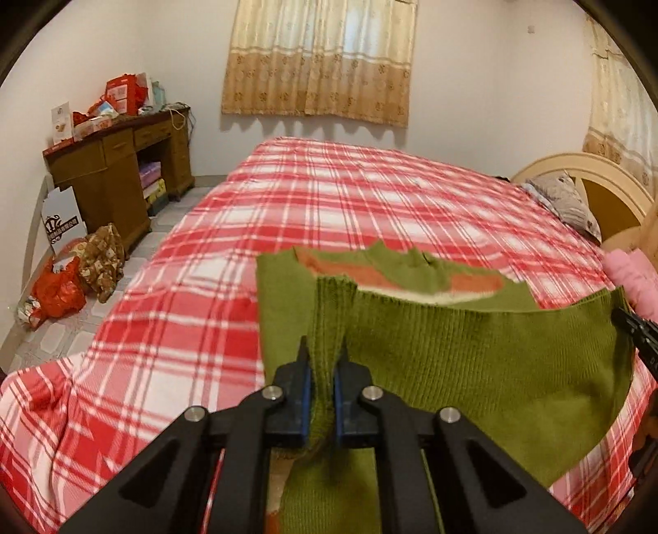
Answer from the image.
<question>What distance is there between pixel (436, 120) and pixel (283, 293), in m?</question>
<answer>2.304 metres</answer>
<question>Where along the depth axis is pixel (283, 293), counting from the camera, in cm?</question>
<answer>24.3 centimetres</answer>
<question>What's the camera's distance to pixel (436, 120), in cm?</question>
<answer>171.9 centimetres</answer>
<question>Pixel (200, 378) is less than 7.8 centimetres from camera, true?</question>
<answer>no</answer>
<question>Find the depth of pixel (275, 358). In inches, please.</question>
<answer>7.6 inches</answer>
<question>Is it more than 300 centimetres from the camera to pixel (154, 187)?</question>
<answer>no</answer>
